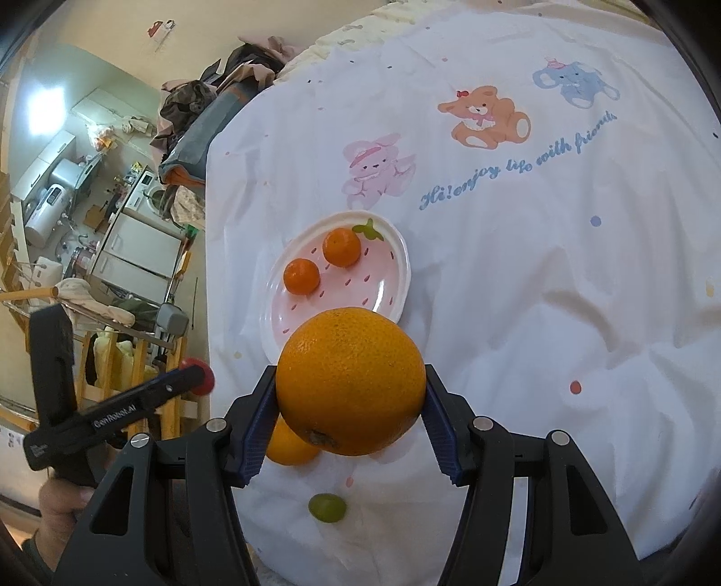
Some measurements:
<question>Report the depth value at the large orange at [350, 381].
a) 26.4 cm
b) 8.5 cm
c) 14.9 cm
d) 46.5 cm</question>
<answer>b</answer>
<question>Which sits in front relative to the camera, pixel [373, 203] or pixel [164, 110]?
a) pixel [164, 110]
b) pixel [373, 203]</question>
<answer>b</answer>
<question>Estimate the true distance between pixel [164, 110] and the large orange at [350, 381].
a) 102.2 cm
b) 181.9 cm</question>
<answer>a</answer>
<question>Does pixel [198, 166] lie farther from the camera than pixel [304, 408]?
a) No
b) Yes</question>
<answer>b</answer>
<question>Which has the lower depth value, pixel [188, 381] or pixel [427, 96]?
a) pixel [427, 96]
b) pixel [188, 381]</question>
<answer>b</answer>
